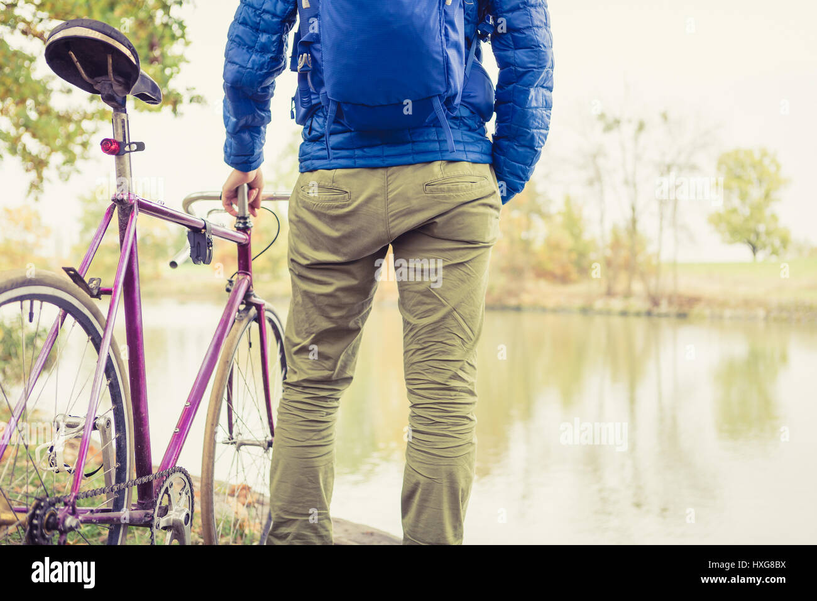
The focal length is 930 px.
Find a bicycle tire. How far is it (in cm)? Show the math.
Position in the image: (213, 431)
Endpoints: (221, 542), (254, 308)
Apparent size = sqrt((254 - 221)**2 + (542 - 308)**2) = 236 px
Actual size ~ 48.1 cm
Distance = focal length * actual size / apparent size = 930 * 48.1 / 236 = 189.5 cm
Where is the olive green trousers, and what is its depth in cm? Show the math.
Position in the image: (433, 334)
Endpoints: (329, 540), (408, 168)
Apparent size = sqrt((408 - 329)**2 + (540 - 168)**2) = 380 px
Actual size ~ 65.6 cm
Distance = focal length * actual size / apparent size = 930 * 65.6 / 380 = 160.5 cm
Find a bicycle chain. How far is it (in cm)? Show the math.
Position in the image: (112, 488)
Endpoints: (32, 505), (187, 472)
Apparent size = sqrt((187 - 32)**2 + (505 - 472)**2) = 158 px
Actual size ~ 25.3 cm
Distance = focal length * actual size / apparent size = 930 * 25.3 / 158 = 148.9 cm
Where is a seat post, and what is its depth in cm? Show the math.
Position in the image: (124, 157)
Endpoints: (120, 109), (124, 193)
Apparent size = sqrt((124 - 120)**2 + (193 - 109)**2) = 84 px
Actual size ~ 14.4 cm
Distance = focal length * actual size / apparent size = 930 * 14.4 / 84 = 159.4 cm
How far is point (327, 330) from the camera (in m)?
1.666
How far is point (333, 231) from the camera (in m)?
1.585
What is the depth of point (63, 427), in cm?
154.6
